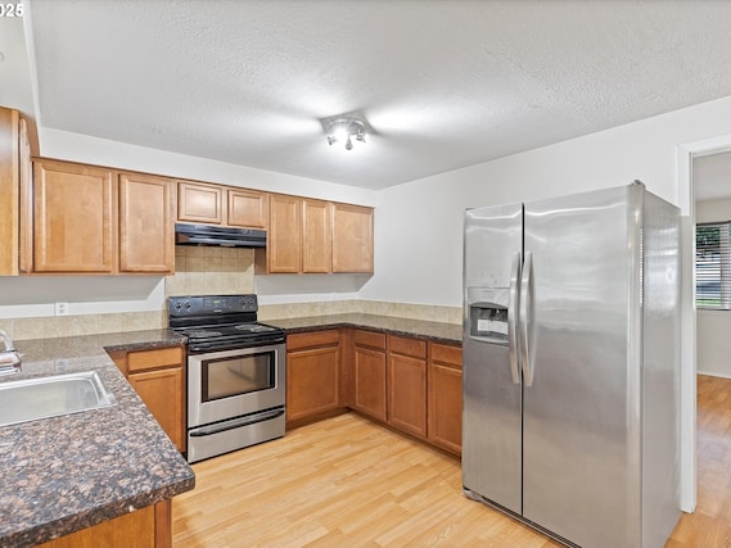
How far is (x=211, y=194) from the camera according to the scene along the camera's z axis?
3.32 meters

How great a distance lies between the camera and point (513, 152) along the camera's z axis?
121 inches

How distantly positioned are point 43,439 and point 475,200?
312cm

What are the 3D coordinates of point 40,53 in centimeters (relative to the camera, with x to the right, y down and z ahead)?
(-139, -94, 177)

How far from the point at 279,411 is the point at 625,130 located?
10.5 ft

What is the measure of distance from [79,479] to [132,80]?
1.85m

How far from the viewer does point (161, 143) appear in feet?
9.71

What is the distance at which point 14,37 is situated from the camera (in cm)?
140

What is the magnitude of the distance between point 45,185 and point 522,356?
3.10 m

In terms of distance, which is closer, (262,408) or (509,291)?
(509,291)

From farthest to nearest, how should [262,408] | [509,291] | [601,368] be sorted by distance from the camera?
[262,408], [509,291], [601,368]

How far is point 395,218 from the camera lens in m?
4.25

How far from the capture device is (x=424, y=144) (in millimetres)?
2888

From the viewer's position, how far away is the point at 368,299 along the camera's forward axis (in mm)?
4587

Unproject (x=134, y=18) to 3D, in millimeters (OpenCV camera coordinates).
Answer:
(-858, -951, 1528)

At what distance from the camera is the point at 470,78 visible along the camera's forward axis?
1949 mm

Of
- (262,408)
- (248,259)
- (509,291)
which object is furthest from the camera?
(248,259)

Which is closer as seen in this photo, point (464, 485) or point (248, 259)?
point (464, 485)

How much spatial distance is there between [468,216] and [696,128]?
53.0 inches

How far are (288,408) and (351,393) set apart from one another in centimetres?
62

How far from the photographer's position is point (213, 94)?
216 cm

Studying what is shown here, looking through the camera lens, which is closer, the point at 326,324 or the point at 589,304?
the point at 589,304

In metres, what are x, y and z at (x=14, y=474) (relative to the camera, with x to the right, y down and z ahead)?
(-0.82, 0.47, 0.97)
